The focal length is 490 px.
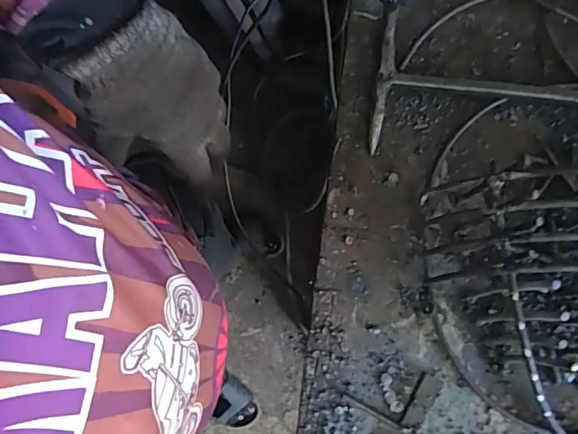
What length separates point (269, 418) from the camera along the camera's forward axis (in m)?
1.234

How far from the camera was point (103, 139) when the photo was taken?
0.391 metres

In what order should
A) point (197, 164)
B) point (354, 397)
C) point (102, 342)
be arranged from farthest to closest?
point (197, 164) → point (354, 397) → point (102, 342)

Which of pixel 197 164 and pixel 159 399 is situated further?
pixel 197 164

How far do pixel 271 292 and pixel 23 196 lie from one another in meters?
1.075

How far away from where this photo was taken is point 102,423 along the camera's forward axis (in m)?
0.253

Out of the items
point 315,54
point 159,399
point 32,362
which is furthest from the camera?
point 315,54

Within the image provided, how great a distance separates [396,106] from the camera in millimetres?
414

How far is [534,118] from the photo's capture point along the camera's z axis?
417 millimetres

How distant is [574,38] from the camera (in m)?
0.426

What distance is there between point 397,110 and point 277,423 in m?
1.034

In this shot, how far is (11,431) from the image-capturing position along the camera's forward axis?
0.218 meters

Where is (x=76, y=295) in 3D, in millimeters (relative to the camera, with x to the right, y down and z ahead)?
(-104, 39, 237)

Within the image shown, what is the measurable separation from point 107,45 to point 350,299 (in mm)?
253

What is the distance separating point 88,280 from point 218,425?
3.605ft

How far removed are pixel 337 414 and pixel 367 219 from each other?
0.153 metres

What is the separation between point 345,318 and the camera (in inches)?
14.98

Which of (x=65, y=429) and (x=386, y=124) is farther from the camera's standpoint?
(x=386, y=124)

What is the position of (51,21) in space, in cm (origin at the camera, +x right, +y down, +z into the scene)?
(-15.4, -12.7, 31.6)

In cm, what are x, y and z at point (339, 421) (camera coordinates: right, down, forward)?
(3.8, 15.6, 36.7)

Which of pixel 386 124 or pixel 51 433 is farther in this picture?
pixel 386 124

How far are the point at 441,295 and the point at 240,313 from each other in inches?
36.36

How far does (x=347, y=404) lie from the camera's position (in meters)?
0.369
